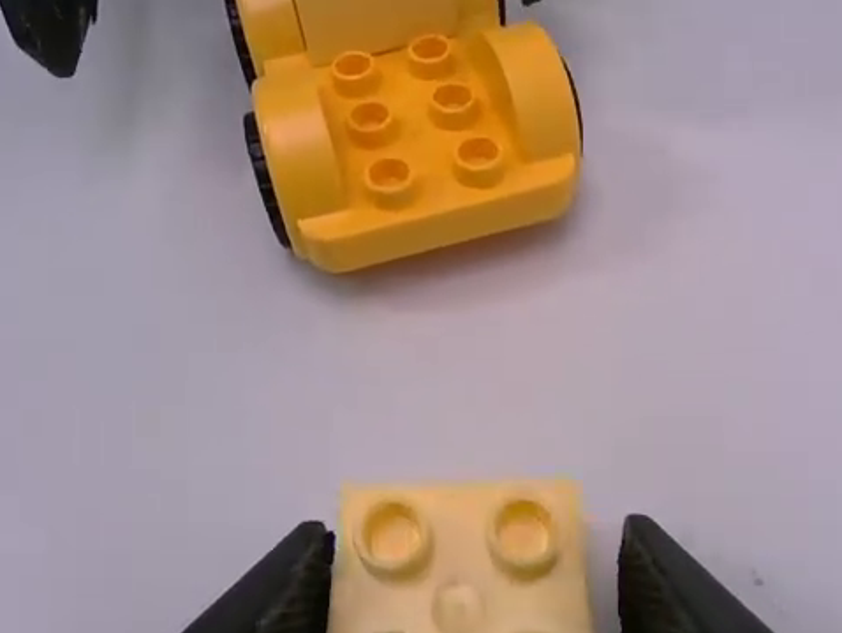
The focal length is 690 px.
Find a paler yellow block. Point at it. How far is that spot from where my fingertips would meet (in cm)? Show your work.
Where the fingertips would meet: at (477, 557), depth ≈ 9.5 cm
Paler yellow block: at (460, 612), depth ≈ 8.7 cm
Forward = object depth - fingertip depth = 8.7 - 9.5 = -0.8 cm
Right of the fingertips ≈ -0.2 cm
Down from the fingertips ≈ 0.4 cm
Total distance = √(forward² + right² + down²) = √((-0.8)² + (-0.2)² + 0.4²) = 0.9 cm
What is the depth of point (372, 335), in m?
0.133
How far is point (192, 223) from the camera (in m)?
0.152
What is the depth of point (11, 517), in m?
0.115
